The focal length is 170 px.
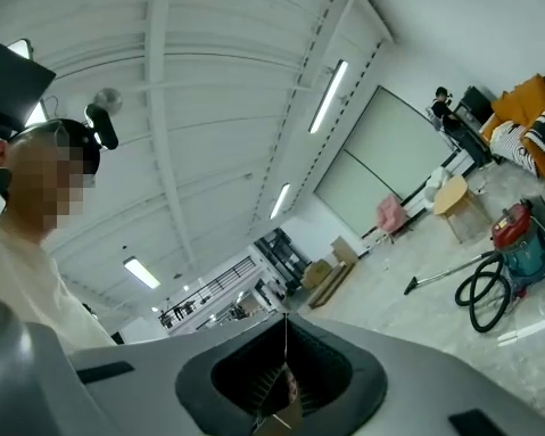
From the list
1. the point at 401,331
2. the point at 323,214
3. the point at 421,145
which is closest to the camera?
the point at 401,331

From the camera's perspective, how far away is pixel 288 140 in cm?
273.3

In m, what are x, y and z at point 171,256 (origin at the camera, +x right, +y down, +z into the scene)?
(-1.893, 0.693, 2.925)

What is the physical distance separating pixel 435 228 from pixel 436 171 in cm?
125.8

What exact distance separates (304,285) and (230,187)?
4538 millimetres

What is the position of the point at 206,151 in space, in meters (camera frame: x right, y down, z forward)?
(-0.826, -0.830, 2.045)

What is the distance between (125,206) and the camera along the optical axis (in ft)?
5.525

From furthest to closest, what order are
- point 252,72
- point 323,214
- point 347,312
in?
point 323,214
point 347,312
point 252,72

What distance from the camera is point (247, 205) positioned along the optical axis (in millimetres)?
3780

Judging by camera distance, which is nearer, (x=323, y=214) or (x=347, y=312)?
(x=347, y=312)

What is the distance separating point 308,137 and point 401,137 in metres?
2.045

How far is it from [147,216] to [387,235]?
15.835ft

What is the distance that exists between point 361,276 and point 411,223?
1.723 m

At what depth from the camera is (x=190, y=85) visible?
133.1 cm

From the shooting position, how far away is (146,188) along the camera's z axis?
1754 mm

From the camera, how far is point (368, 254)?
14.721 feet

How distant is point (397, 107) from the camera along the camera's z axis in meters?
2.810

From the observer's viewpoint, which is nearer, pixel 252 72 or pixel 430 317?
pixel 430 317

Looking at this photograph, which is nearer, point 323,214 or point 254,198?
point 254,198

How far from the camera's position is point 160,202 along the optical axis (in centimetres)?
203.1

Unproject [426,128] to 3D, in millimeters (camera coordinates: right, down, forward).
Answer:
(3067, -1908, 2559)

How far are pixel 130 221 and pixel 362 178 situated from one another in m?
4.813

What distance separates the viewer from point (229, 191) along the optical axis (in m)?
2.982
